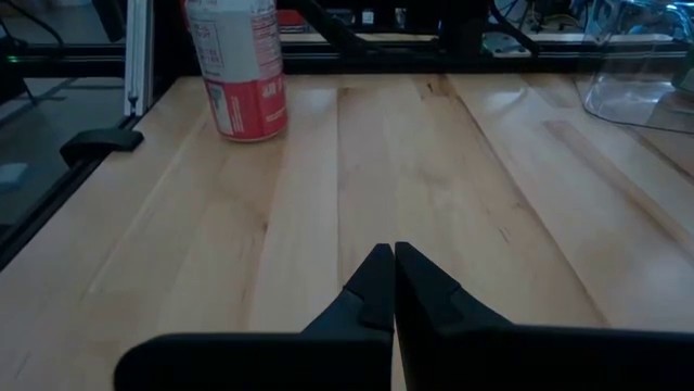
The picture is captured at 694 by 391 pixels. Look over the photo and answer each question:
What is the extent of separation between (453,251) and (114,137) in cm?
29.8

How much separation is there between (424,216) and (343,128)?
0.445 ft

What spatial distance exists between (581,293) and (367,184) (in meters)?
0.152

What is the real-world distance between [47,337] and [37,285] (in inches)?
1.59

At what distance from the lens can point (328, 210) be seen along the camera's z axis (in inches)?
9.73

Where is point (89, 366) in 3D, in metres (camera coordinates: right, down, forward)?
(-0.120, 0.078, 0.162)

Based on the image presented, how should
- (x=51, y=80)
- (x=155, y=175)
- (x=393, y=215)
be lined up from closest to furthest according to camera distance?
1. (x=393, y=215)
2. (x=155, y=175)
3. (x=51, y=80)

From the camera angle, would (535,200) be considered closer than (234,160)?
Yes

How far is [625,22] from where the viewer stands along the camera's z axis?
13.45 inches

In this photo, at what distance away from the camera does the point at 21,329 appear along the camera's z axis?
0.578 feet

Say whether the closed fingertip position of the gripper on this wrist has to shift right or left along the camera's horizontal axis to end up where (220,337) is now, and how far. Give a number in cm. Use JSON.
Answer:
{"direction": "left", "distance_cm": 2.3}

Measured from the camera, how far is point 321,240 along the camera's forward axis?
8.85 inches

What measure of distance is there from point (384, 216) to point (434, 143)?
0.357 ft

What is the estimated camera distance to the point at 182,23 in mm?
414

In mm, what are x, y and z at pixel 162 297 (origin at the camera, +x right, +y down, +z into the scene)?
(-101, 54, 191)

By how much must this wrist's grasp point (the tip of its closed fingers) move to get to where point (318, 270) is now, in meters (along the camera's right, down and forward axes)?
(-0.028, 0.024, 0.096)

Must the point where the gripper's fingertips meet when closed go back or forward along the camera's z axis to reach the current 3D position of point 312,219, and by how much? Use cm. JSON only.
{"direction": "forward", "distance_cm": 13.0}

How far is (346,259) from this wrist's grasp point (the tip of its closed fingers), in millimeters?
106

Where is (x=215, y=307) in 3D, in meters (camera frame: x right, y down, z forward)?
(-0.070, 0.058, 0.187)

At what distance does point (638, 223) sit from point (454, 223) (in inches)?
4.92

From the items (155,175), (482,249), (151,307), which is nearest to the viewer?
(151,307)

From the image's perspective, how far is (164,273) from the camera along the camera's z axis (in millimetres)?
204

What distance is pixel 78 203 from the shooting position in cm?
25.2

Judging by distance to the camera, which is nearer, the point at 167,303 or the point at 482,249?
the point at 167,303

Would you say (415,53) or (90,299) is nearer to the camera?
(90,299)

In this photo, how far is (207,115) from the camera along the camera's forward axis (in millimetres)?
360

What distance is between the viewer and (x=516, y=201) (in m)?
0.255
